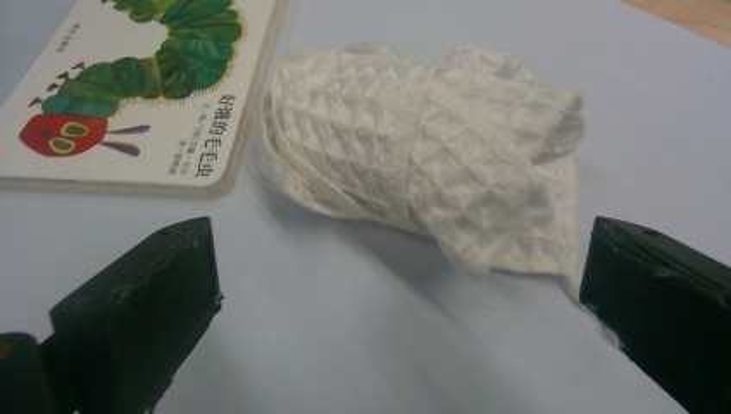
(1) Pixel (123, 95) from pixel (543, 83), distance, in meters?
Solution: 0.235 meters
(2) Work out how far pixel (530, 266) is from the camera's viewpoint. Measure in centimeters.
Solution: 15.9 centimeters
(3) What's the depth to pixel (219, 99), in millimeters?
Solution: 195 millimeters
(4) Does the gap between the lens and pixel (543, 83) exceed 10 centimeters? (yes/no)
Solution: yes
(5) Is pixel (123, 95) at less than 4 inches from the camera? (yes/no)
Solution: no
